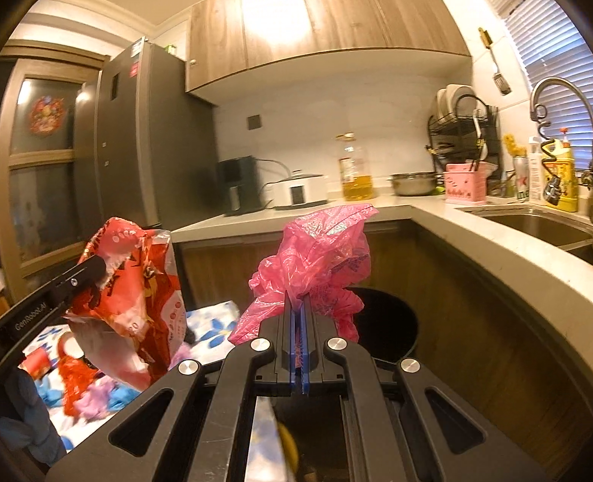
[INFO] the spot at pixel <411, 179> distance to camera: 0.997m
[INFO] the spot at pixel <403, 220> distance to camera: 0.756m
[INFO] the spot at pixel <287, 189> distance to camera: 1.037m
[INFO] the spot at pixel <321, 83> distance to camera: 1.166m
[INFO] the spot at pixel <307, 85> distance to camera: 1.184m
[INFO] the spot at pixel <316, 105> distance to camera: 1.212m
